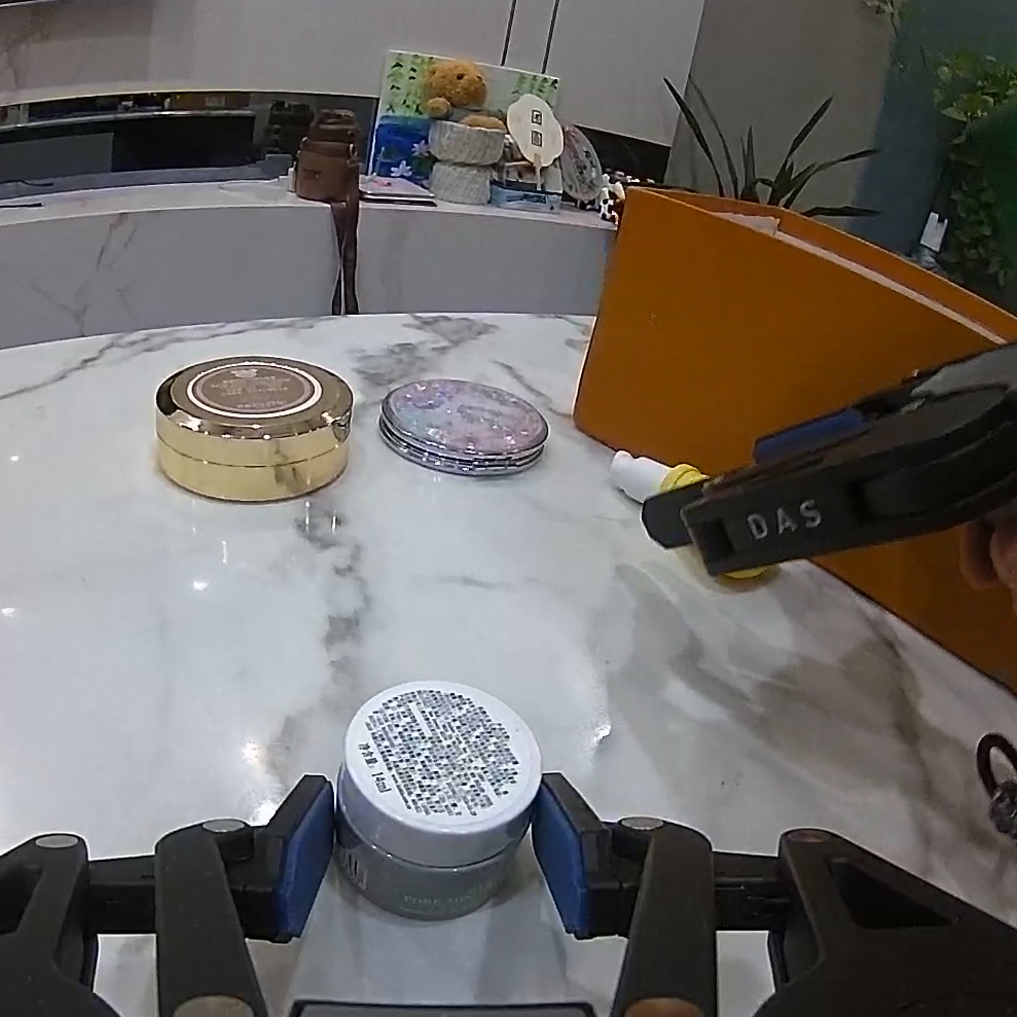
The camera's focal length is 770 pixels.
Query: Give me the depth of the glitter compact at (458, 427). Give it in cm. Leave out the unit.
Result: 29.9
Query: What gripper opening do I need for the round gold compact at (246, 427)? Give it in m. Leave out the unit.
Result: 0.069
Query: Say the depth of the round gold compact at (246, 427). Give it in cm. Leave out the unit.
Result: 24.4
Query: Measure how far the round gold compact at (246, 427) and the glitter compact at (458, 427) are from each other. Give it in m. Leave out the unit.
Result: 0.091
